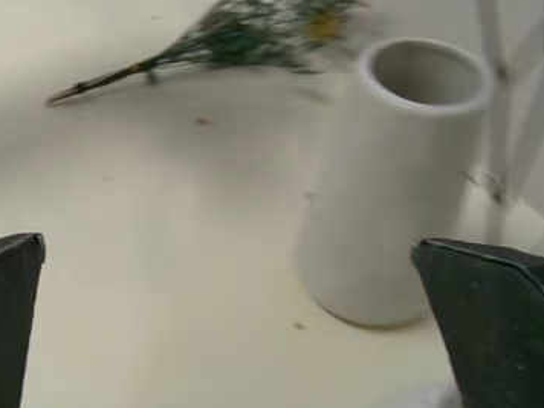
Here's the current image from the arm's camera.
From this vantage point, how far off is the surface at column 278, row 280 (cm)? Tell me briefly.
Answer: 36.4cm or so.
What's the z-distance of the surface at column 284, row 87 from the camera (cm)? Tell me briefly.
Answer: It's about 49.7cm away.
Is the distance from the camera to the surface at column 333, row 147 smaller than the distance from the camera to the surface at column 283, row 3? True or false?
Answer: true
